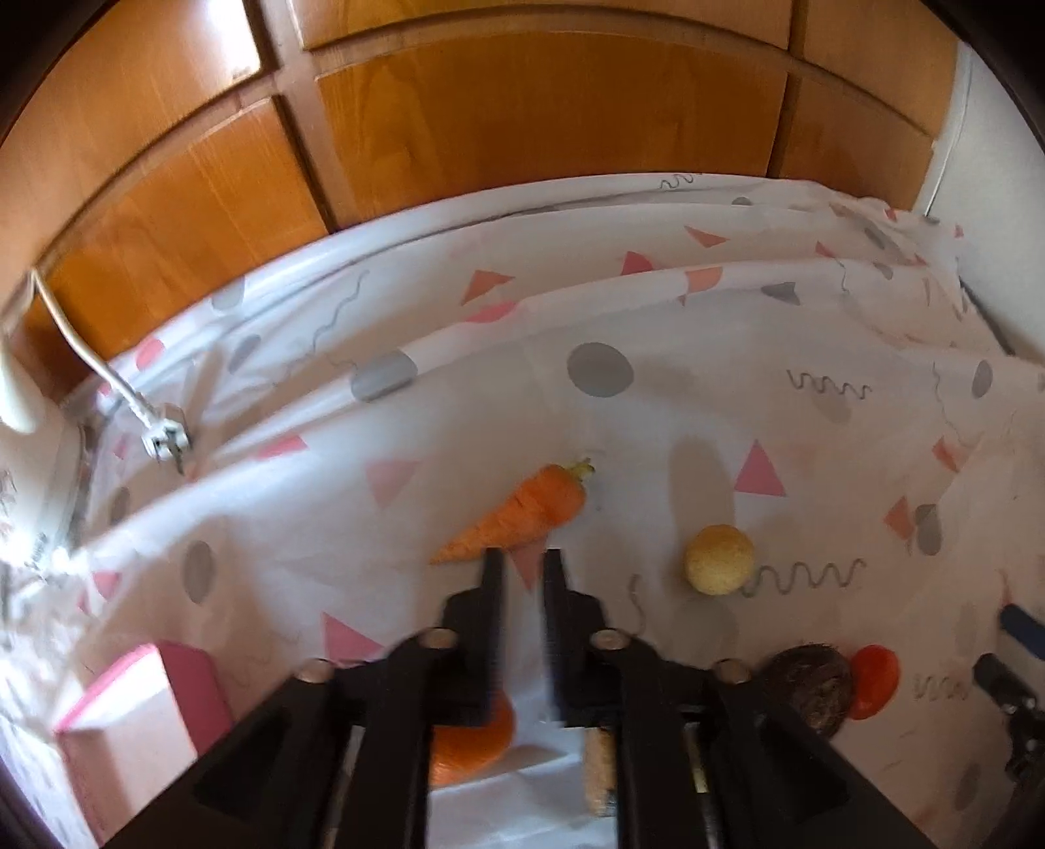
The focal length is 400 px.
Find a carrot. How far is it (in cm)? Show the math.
Location: (517, 512)
Edges: (461, 560), (594, 468)
Span in pixels = sqrt((594 - 461)^2 + (560 - 468)^2) = 162 px
Real span ≈ 6.2 cm
Distance = focal length * real span / span in pixels = 400 * 6.2 / 162 = 15.3 cm
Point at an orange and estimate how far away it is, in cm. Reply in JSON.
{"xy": [472, 740], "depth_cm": 8.8}
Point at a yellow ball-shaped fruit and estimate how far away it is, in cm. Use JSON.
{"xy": [718, 560], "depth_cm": 12.2}
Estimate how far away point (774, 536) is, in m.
0.138
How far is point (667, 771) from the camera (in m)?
0.042
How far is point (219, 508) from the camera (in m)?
0.151
